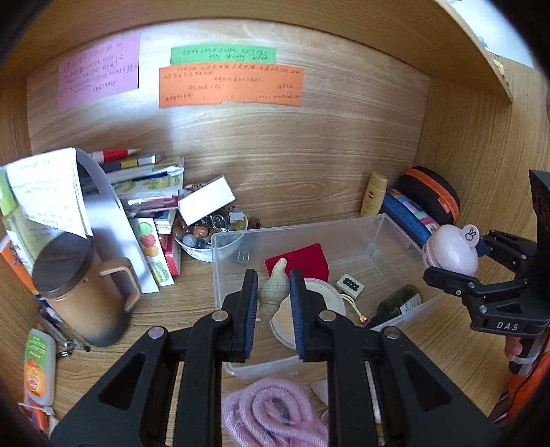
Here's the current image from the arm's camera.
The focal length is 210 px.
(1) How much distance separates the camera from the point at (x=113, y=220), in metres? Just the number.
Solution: 0.167
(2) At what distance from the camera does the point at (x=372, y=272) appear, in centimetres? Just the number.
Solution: 30.1
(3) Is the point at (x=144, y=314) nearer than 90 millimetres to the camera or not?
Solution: no
